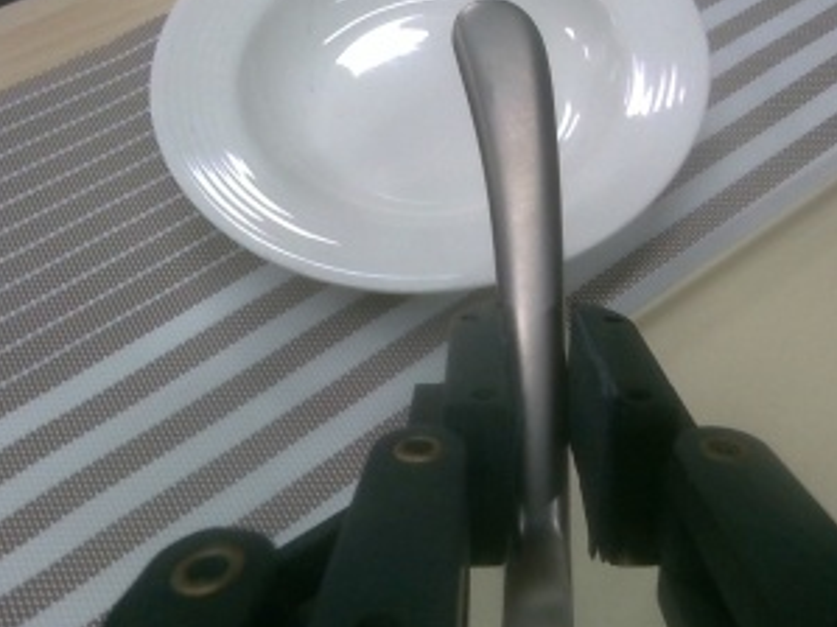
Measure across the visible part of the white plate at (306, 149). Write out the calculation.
Actual size ≈ 19.0 cm
Edge pixels: (158, 137), (695, 137)
Apparent size = 695 - 158 = 537 px
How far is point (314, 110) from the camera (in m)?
0.255
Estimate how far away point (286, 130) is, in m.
0.244
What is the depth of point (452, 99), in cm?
25.8
